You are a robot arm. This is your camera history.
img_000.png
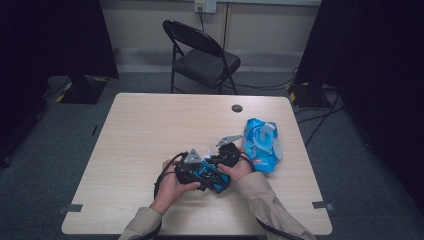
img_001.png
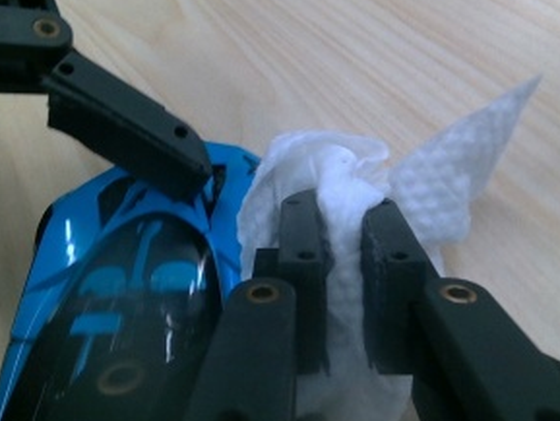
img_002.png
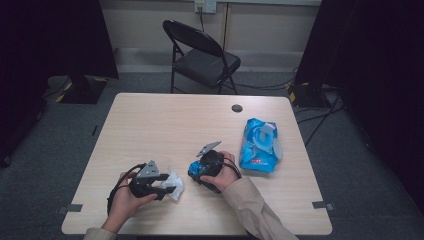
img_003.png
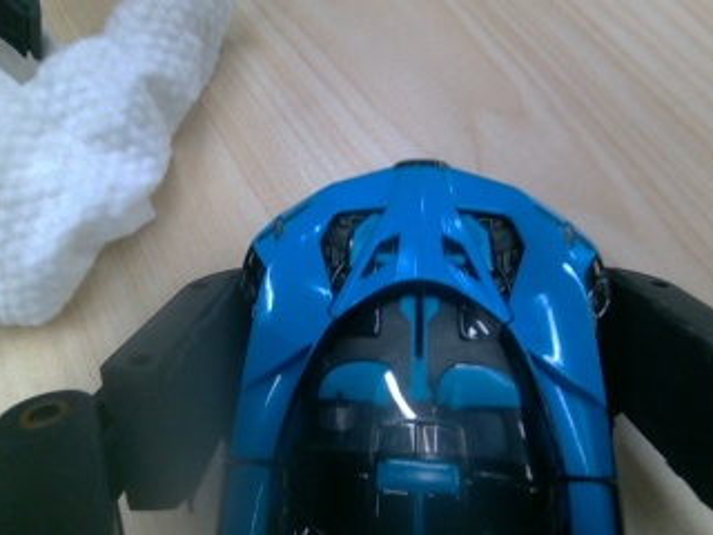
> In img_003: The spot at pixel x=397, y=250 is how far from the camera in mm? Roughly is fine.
92mm.
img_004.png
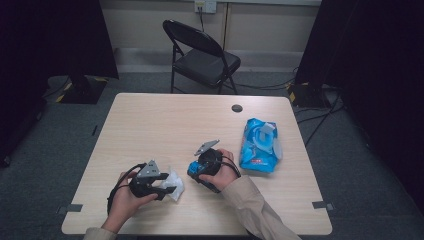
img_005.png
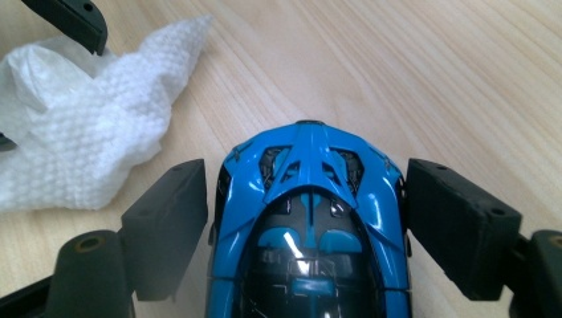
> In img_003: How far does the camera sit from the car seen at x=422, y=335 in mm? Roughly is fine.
84mm.
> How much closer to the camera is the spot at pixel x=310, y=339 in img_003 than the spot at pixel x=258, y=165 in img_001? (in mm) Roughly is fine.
36mm.
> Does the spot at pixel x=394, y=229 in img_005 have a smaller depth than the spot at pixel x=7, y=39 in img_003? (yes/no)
Yes.
